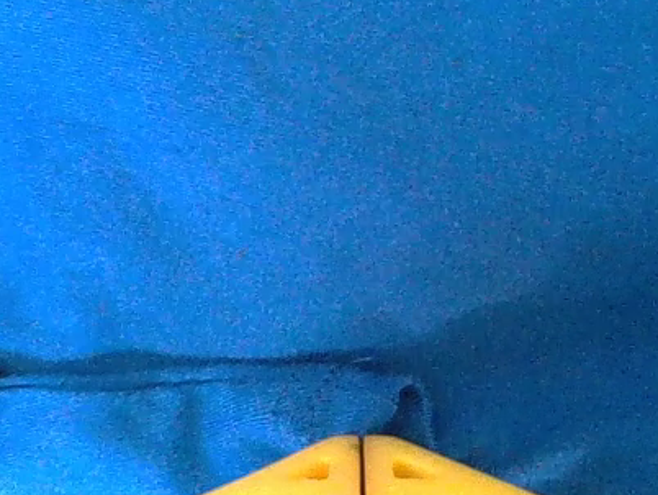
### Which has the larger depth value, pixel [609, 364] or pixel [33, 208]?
Pixel [33, 208]

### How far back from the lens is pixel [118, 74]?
112 millimetres

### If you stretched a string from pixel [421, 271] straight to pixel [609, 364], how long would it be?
33 millimetres

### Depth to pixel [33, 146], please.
122 millimetres

